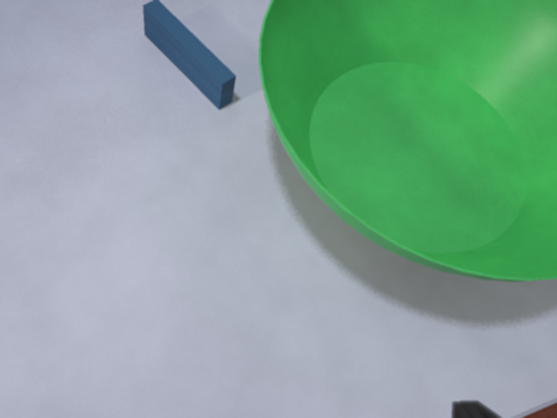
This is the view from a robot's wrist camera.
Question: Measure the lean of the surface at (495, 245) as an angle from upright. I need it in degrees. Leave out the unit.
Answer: 39

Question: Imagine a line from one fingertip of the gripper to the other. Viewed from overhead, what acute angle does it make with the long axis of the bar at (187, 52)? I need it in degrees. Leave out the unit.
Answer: 47

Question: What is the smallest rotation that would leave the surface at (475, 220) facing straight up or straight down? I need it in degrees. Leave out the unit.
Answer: 0

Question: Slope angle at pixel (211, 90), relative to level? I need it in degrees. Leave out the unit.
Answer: 90

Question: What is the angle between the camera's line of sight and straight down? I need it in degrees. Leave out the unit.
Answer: 30

